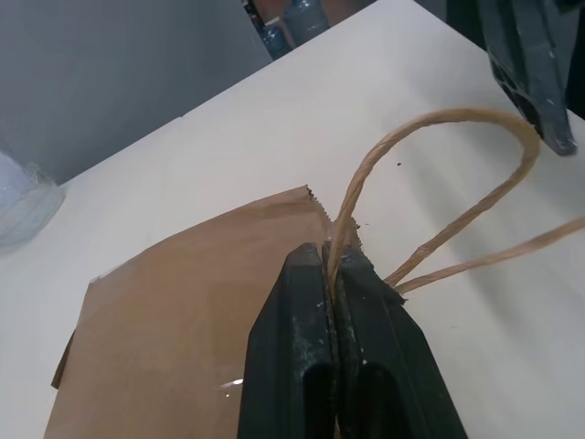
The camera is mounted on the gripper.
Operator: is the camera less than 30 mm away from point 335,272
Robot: nope
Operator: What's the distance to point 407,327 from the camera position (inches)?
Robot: 2.6
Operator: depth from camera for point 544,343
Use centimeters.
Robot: 15.4
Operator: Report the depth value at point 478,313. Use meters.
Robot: 0.172
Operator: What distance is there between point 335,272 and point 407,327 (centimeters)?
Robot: 1.8
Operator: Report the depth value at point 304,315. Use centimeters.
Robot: 6.5
